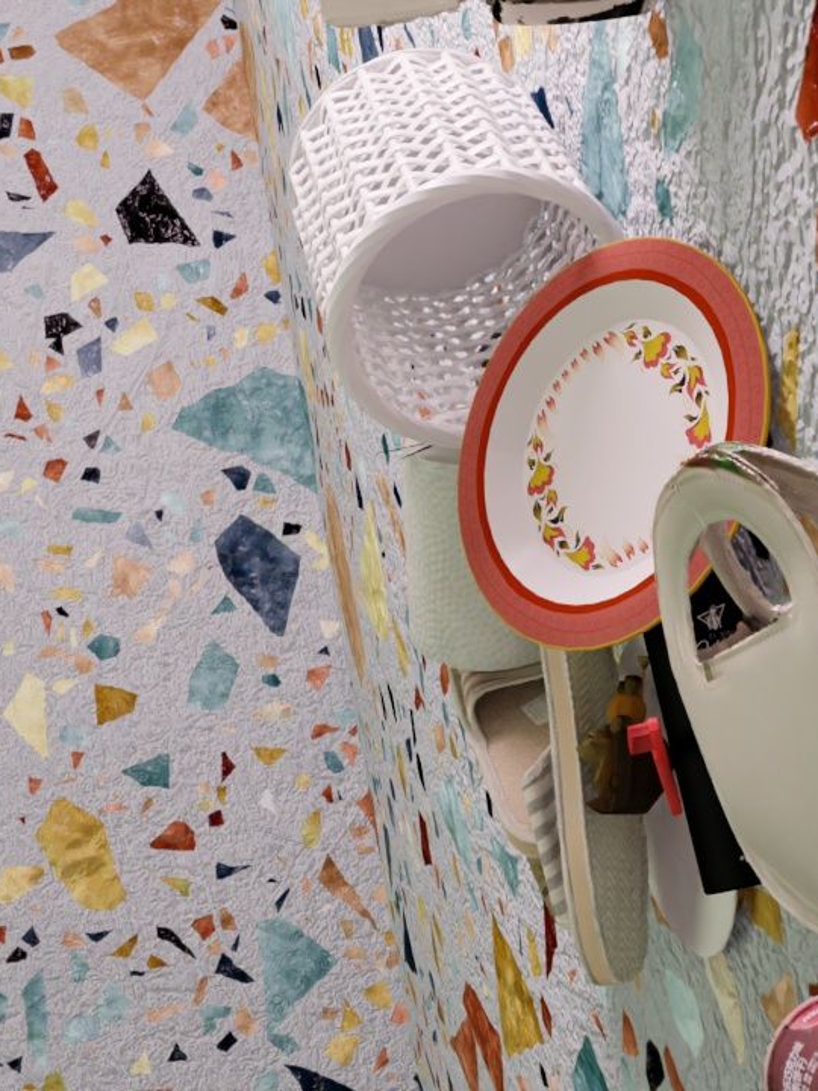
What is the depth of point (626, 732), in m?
0.830
